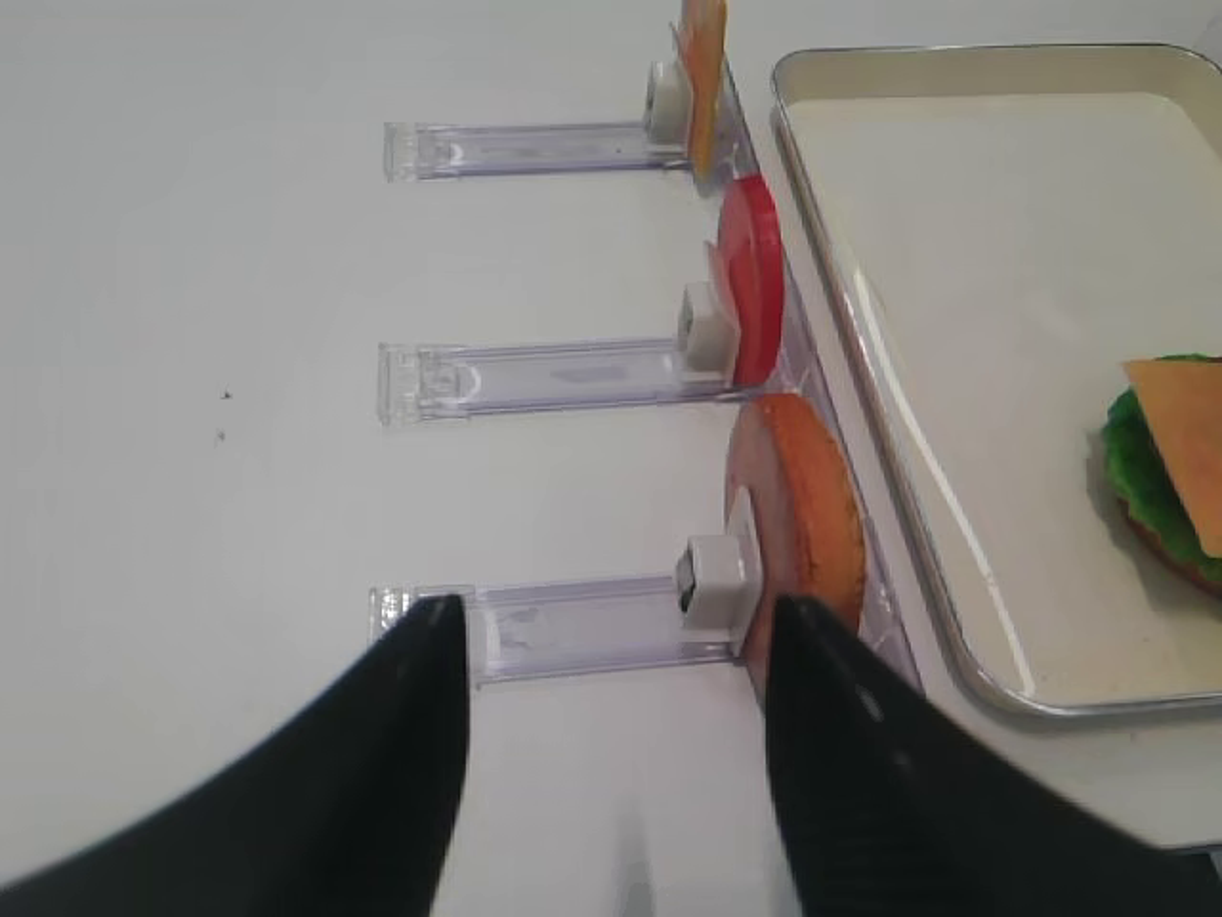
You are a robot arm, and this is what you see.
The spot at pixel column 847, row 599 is 0.08 m above the table.
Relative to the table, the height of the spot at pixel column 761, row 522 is 0.06 m.
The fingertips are 0.20 m off the table.
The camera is 0.32 m above the table.
